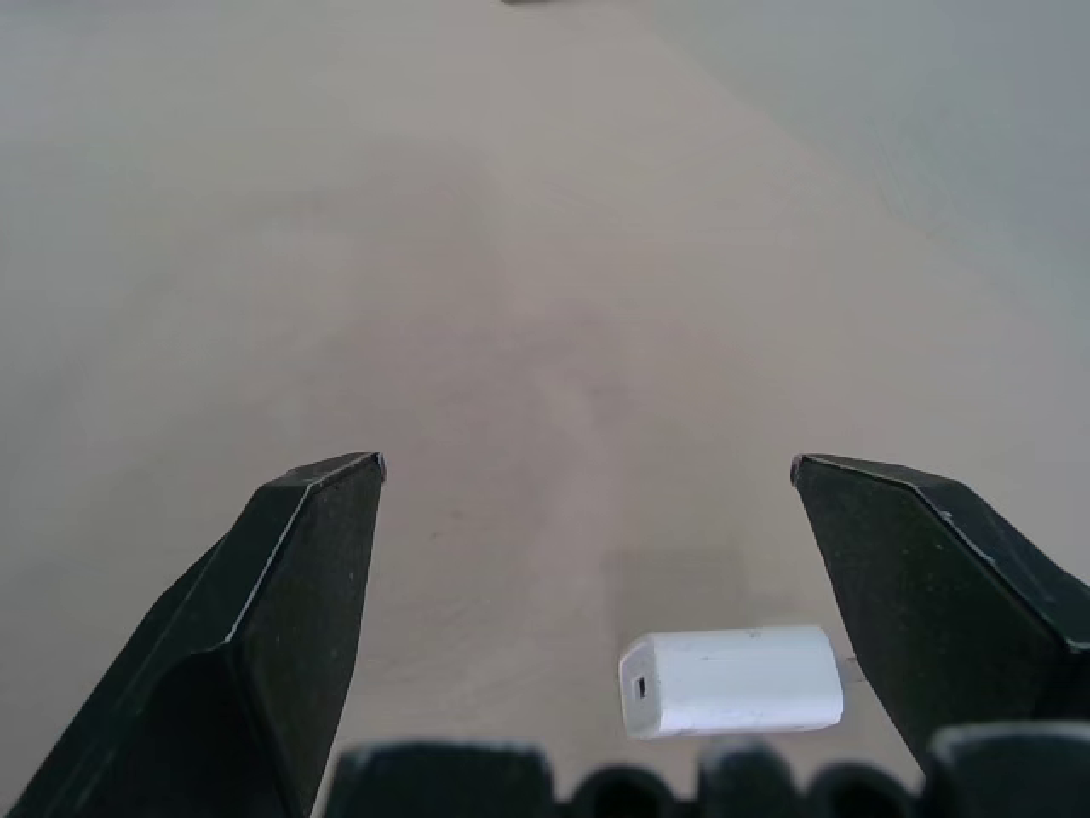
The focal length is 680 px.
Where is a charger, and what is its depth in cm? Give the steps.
Position in the image: (734, 679)
Opposite edges: (728, 629), (733, 733)
Size in the image = √((733 - 728)² + (733 - 629)²) = 104 px
Actual size ≈ 2.2 cm
Depth = focal length × actual size / size in the image = 680 × 2.2 / 104 = 14.4 cm
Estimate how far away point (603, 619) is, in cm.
18.5
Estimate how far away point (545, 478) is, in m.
0.21
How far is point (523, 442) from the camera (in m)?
0.21
